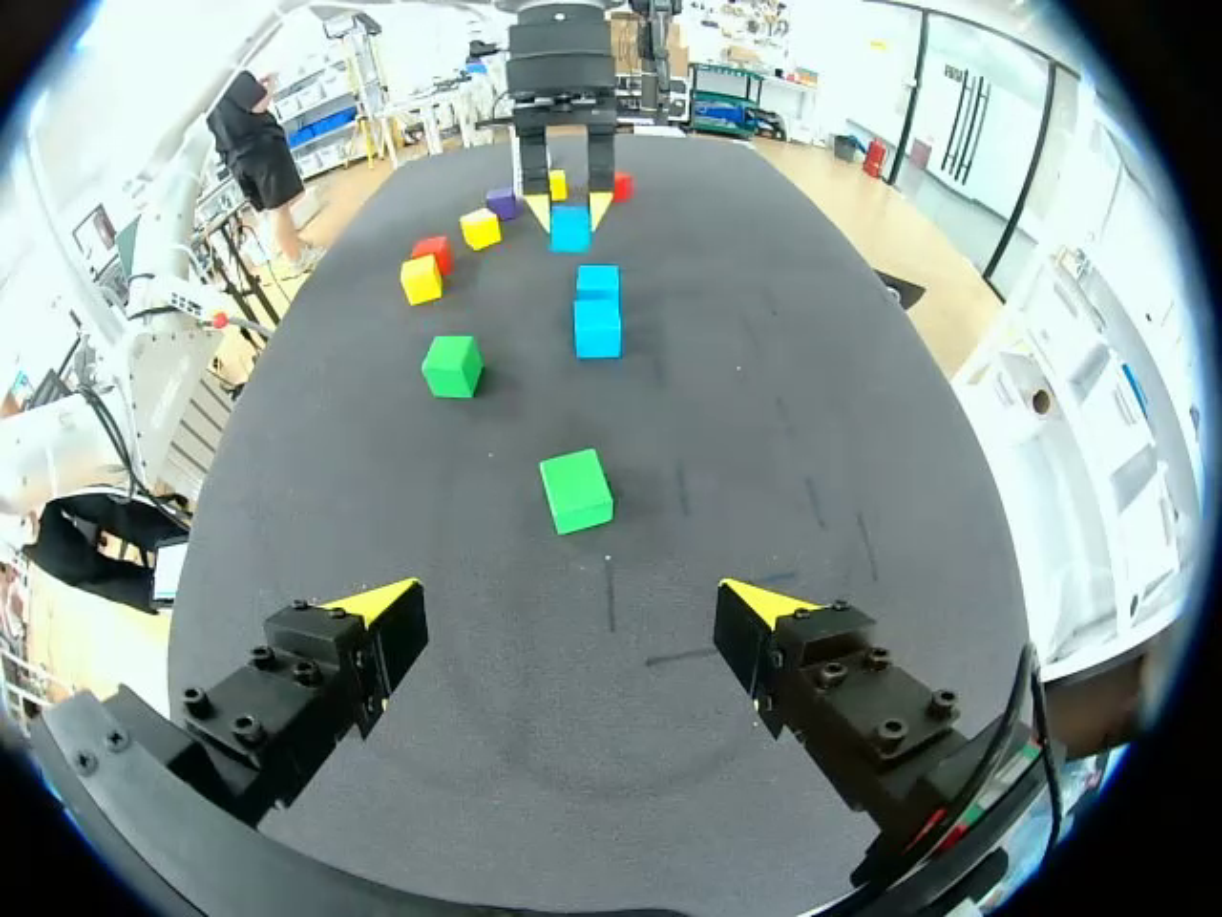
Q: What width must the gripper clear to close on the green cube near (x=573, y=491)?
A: roughly 3.1 centimetres
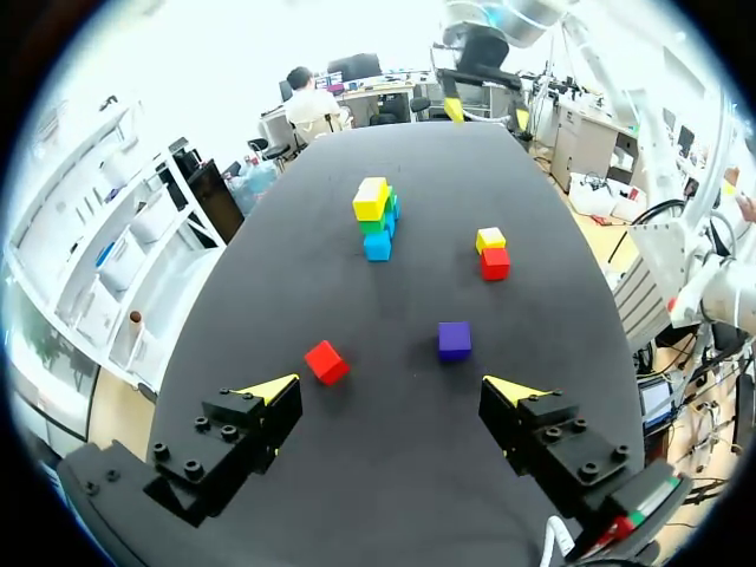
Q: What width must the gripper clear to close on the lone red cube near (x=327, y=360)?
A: roughly 4.2 centimetres
